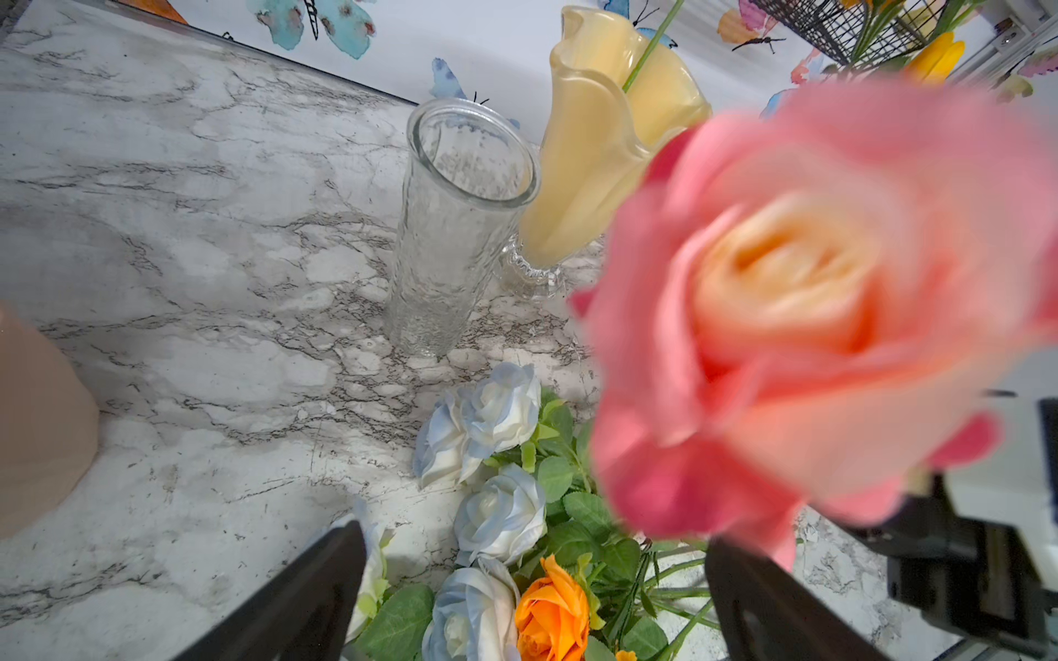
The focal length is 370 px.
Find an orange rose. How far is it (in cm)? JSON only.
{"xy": [552, 613], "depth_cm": 22.7}
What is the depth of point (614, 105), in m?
0.23
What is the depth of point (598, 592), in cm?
27.7
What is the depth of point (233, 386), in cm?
28.1
